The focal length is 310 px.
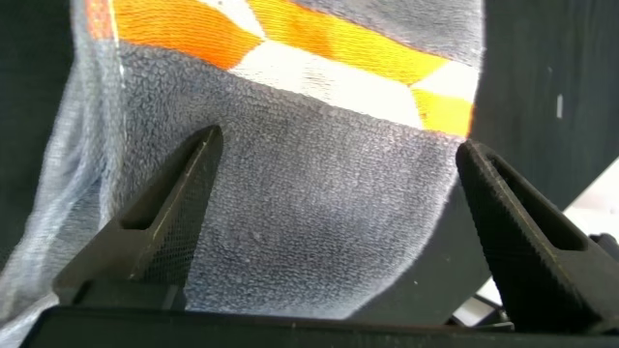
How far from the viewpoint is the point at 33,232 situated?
13.8 centimetres

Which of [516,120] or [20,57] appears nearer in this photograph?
[20,57]

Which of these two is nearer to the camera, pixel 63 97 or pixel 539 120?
pixel 63 97

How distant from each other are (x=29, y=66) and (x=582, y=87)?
617mm

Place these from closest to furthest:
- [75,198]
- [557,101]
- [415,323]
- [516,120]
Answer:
[75,198]
[415,323]
[516,120]
[557,101]

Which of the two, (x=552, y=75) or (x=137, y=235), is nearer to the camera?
(x=137, y=235)

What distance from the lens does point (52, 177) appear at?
13.8 centimetres

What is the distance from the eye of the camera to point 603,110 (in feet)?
1.653

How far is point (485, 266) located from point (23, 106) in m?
0.445

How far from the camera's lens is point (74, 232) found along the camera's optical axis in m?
0.135

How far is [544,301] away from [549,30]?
1.437 feet

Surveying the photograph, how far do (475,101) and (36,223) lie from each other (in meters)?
0.352

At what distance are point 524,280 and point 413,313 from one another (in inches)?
10.44

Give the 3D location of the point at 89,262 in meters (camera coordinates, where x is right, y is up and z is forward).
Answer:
(-0.046, -0.019, 0.067)

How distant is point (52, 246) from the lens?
0.136 m

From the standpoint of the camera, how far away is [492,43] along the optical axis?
316mm

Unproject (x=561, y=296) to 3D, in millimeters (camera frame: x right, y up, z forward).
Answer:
(57, -27, 68)

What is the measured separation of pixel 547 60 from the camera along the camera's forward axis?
1.254 ft

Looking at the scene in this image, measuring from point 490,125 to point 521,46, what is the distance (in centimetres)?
10.0

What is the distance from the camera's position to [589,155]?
0.499 meters

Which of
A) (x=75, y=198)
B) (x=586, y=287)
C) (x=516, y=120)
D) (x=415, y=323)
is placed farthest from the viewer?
(x=516, y=120)

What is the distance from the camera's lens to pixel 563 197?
1.542 ft

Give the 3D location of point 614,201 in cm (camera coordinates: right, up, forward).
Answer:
(62.0, -5.8, 61.7)
